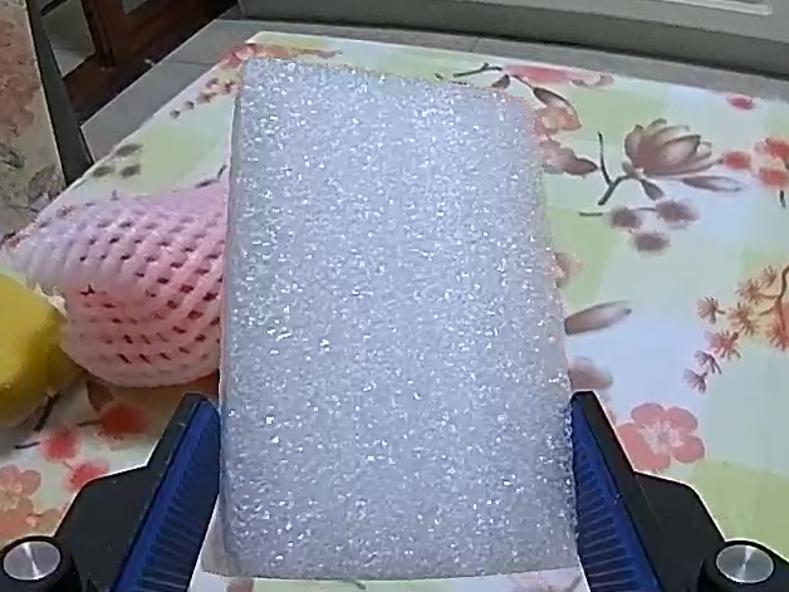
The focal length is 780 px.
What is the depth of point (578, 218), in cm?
34.4
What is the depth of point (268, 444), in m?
0.100
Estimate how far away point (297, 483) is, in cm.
9.7
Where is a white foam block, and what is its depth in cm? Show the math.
Position in the image: (393, 321)
Endpoints: (225, 318), (560, 318)
Apparent size = 560 - 225 = 335 px
Actual size ≈ 5.1 cm
Distance = focal length · actual size / apparent size = 780 · 5.1 / 335 = 11.9 cm
